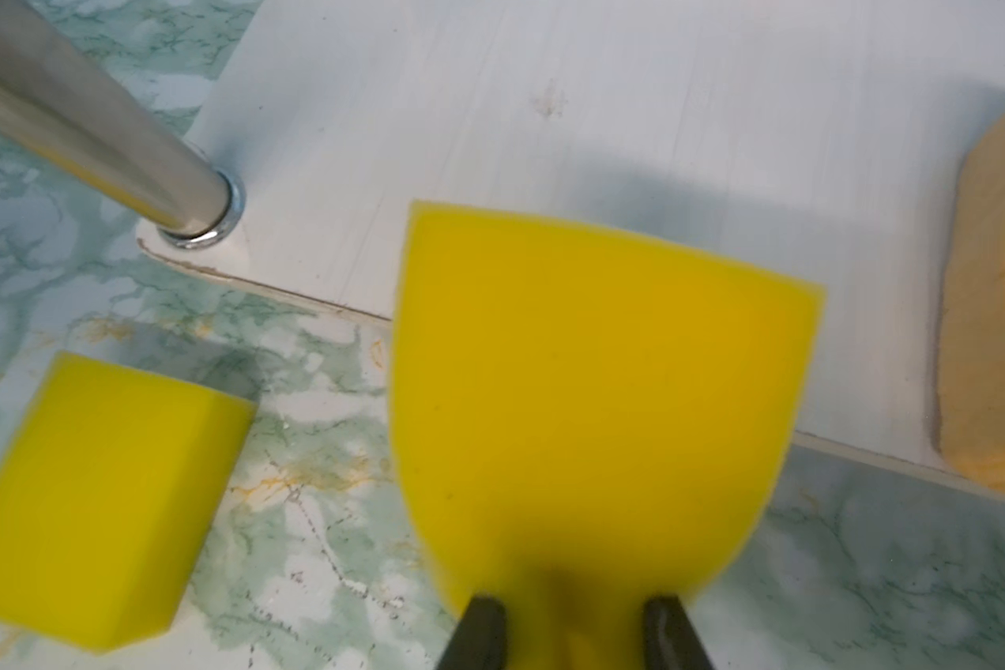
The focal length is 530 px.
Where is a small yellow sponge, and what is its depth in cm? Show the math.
Position in the image: (80, 543)
Endpoints: (1, 464), (201, 544)
Size in pixels = √((201 - 1)² + (544 - 464)²) = 215 px
True size ≈ 7.7 cm
Distance = focal length × true size / size in pixels = 530 × 7.7 / 215 = 19.0 cm
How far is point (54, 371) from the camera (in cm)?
20.8
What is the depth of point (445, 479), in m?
0.085
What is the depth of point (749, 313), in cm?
8.7
